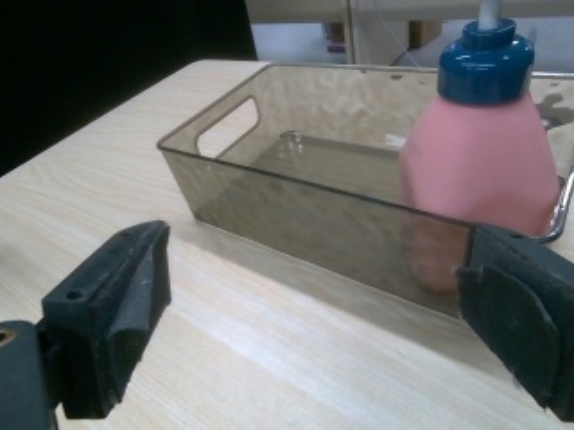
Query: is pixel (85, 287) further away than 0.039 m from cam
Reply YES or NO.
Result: YES
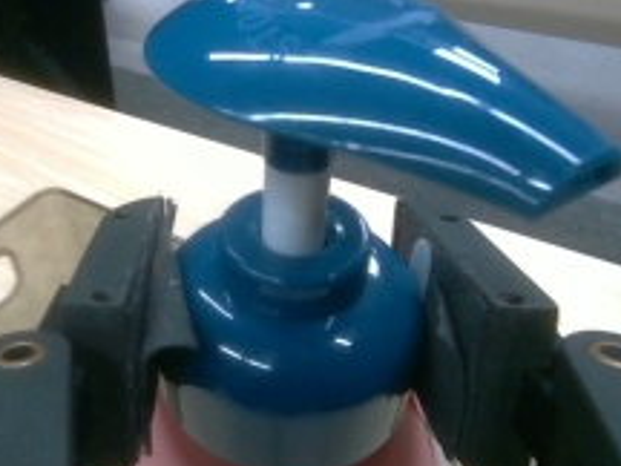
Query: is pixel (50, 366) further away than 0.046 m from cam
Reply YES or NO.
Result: YES
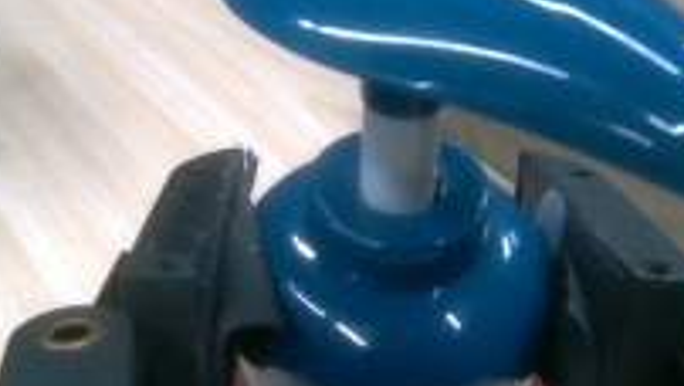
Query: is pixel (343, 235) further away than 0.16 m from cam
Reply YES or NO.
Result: NO
